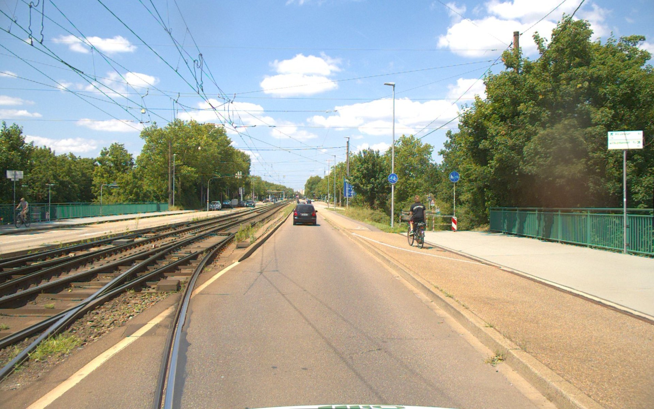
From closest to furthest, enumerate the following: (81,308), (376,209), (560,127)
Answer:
(81,308) → (560,127) → (376,209)

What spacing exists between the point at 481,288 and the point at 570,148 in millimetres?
15863

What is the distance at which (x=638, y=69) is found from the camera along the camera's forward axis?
2093cm

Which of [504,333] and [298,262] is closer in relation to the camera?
[504,333]

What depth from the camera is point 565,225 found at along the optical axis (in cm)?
2103

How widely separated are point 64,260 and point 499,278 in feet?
35.9

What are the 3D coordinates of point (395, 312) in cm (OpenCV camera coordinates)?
(90, 151, 787)

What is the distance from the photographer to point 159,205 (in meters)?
78.6

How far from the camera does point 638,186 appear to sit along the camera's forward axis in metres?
20.9

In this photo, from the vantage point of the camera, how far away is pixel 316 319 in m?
7.18

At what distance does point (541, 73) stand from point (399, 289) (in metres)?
17.8

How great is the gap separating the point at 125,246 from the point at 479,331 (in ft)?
50.0

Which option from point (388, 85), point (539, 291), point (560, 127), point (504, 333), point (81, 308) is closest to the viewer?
point (504, 333)

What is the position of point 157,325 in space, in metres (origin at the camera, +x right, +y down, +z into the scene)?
(-2.08, 1.41, 6.56)

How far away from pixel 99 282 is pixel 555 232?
17455mm

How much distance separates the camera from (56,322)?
6916 millimetres

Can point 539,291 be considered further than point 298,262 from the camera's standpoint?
No

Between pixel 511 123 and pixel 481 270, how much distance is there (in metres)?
15.1

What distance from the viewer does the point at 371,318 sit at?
7267 mm

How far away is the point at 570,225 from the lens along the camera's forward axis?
20624 mm

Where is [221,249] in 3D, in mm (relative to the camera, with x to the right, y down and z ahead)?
(-3704, 1536, 18351)

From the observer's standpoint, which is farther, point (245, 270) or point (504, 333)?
point (245, 270)

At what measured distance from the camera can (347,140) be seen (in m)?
63.4
